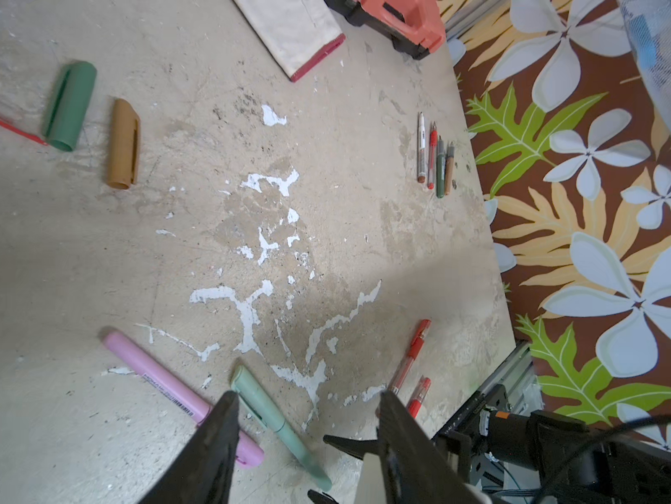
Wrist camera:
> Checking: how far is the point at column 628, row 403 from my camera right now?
The point at column 628, row 403 appears at a camera distance of 23.0 inches.
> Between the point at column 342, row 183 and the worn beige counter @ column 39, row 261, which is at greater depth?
Between the point at column 342, row 183 and the worn beige counter @ column 39, row 261, the more distant from the lens is the point at column 342, row 183.
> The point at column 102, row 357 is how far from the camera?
From the viewpoint of this photo, the point at column 102, row 357 is 6.2 inches away.
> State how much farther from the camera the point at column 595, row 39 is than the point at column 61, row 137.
With the point at column 61, row 137 set to zero depth, the point at column 595, row 39 sits at 16.6 inches.
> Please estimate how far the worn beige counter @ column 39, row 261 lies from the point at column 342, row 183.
Measured in 3D, the distance from the worn beige counter @ column 39, row 261 to the point at column 342, row 183 is 10.8 inches.
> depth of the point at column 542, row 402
Seen from the camera, the point at column 542, row 402 lies at a depth of 26.6 inches.
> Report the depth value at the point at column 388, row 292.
The camera is separated from the point at column 388, row 292 by 14.4 inches.
